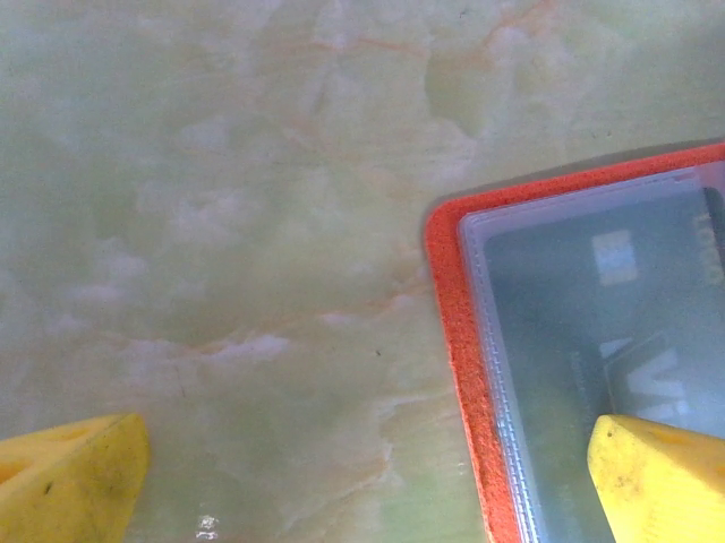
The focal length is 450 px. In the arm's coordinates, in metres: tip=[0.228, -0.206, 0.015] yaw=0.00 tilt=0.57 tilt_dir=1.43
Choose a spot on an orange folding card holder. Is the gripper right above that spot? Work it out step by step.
Orange folding card holder: at (444, 248)
Where the gripper would land: (366, 405)
Error right in the image ≈ 0.018 m
Error up in the image ≈ 0.036 m
Image right, in the arm's axes = (cos(yaw), sin(yaw)) = (cos(0.00), sin(0.00)) = (1.000, 0.000)
Image up, in the arm's axes = (-sin(yaw), cos(yaw)) = (0.000, 1.000)
Move = error right · image right + error up · image up = 0.018 · (1.000, 0.000) + 0.036 · (0.000, 1.000) = (0.018, 0.036) m
Target = tip + move = (0.228, -0.206) + (0.018, 0.036) = (0.246, -0.170) m
Distance to move = √(0.018² + 0.036²) = 0.040 m
Lined up (within 0.02 m)? 0.040 ≥ 0.02, so no
